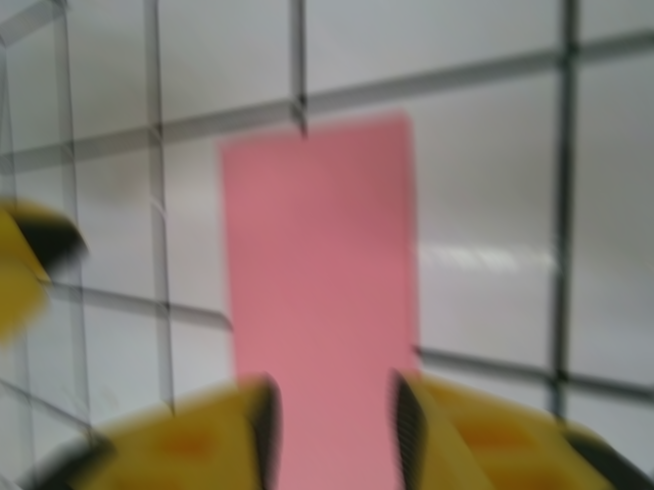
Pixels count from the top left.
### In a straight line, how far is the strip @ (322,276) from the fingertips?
8.3 centimeters

